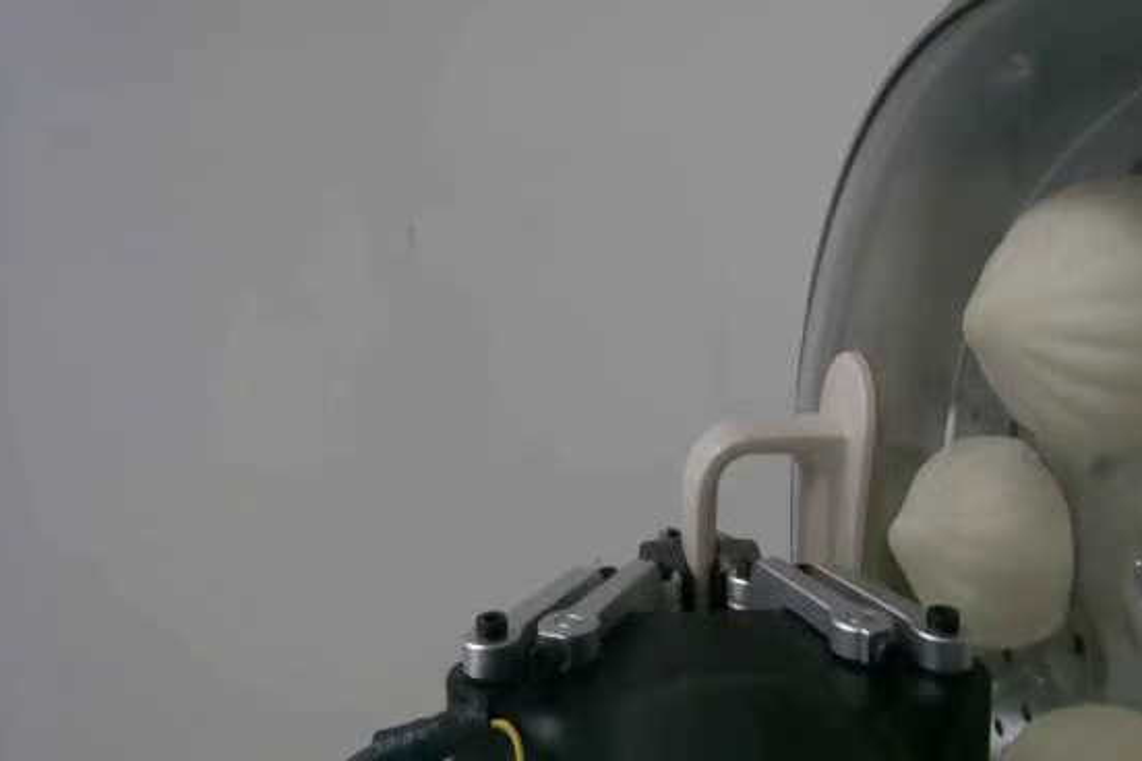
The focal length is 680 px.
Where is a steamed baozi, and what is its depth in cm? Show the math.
Position in the image: (1112, 311)
Opposite edges: (1112, 180), (1112, 453)
Size in pixels = 453 − 180 = 273 px
Physical size ≈ 7.4 cm
Depth = focal length × physical size ÷ size in pixels = 680 × 7.4 ÷ 273 = 18.4 cm
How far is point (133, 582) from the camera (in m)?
0.47
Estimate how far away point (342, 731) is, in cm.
48.4
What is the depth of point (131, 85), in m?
0.46
